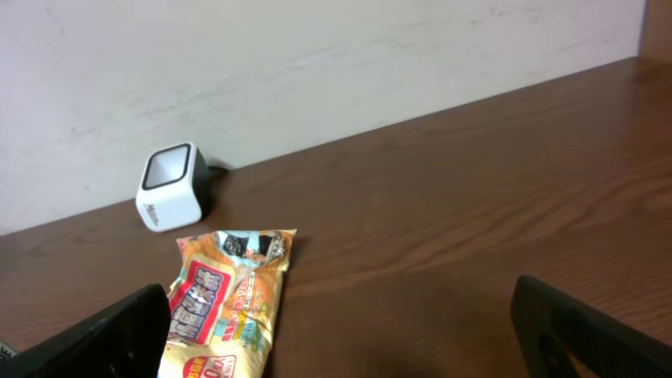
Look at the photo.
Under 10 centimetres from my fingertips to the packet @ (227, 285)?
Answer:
No
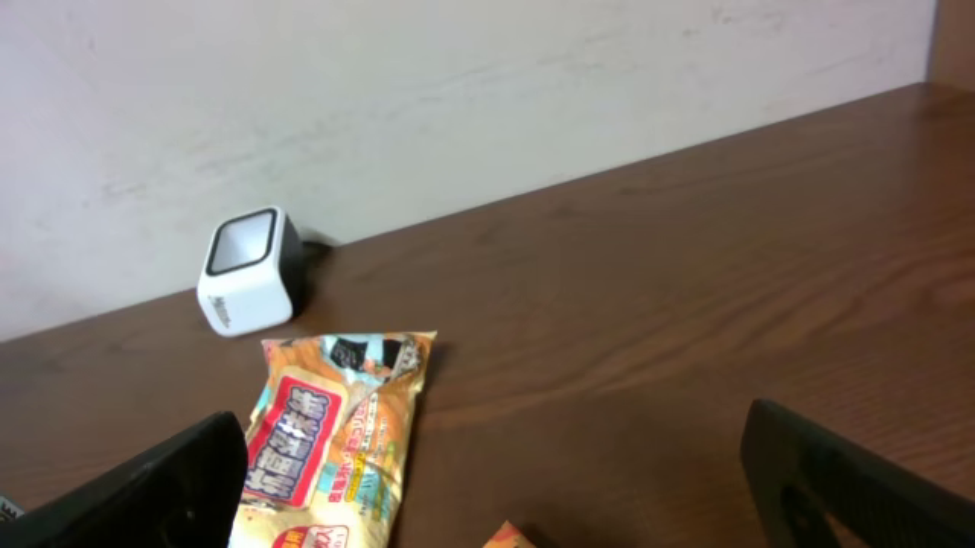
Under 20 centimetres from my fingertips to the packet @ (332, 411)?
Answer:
No
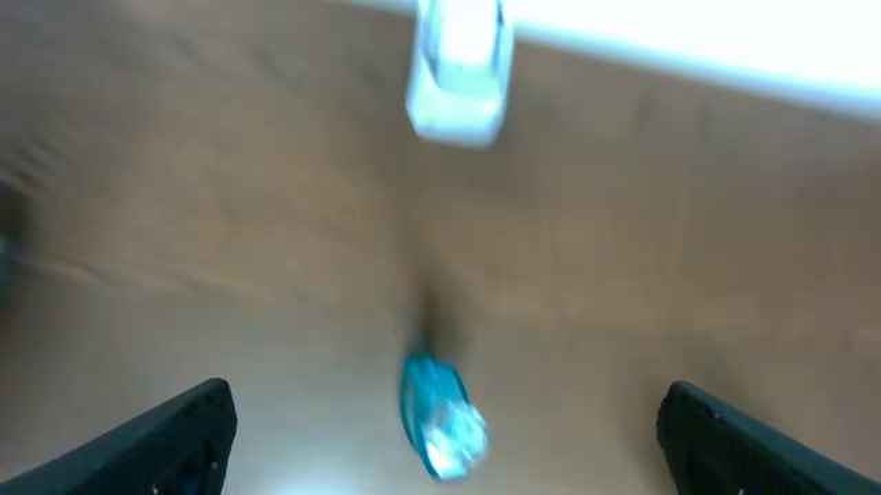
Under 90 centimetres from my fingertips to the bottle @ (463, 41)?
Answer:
Yes
